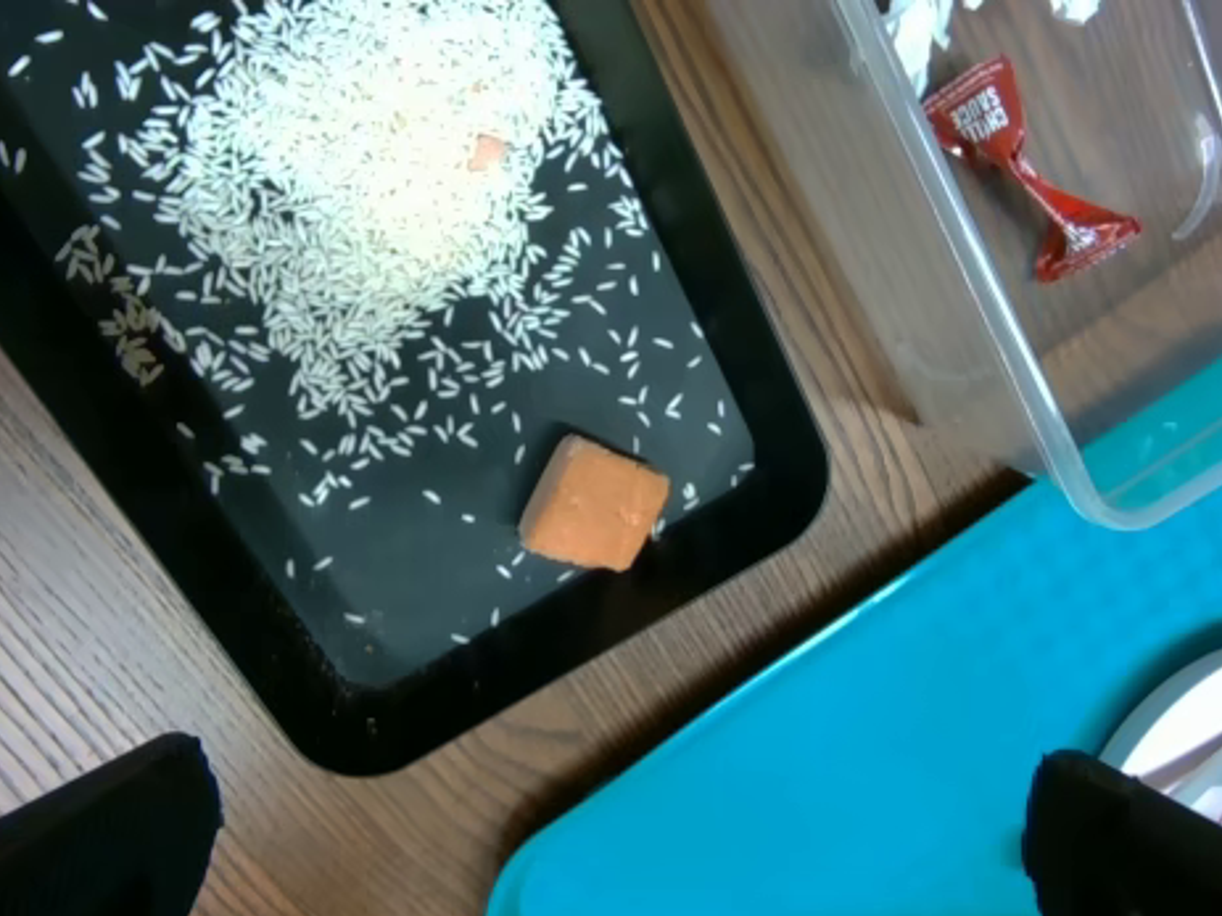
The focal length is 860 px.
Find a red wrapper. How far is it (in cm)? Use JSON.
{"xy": [975, 109], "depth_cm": 27.8}
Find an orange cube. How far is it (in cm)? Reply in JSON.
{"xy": [600, 497], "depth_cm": 27.3}
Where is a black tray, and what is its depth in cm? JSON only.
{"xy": [389, 645], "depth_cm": 29.3}
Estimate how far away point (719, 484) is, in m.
0.31
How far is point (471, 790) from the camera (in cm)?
31.5
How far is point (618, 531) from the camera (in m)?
0.28
